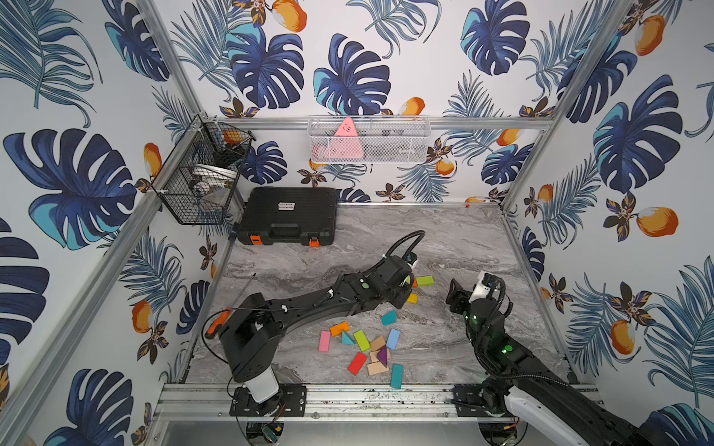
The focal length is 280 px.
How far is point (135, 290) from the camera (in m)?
0.69
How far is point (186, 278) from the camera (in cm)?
89.4
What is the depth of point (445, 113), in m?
0.95
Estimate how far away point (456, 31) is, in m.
0.76
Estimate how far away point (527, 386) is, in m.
0.56
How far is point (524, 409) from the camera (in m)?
0.60
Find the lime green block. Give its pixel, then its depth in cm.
(364, 345), 84.9 cm
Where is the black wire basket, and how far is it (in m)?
(197, 184), 0.848 m
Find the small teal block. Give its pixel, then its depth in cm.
(346, 339), 84.5 cm
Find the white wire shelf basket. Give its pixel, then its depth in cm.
(351, 140), 93.4 cm
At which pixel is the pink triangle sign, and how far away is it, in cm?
(347, 128), 90.1 cm
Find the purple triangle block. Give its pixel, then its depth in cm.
(382, 355), 80.8 cm
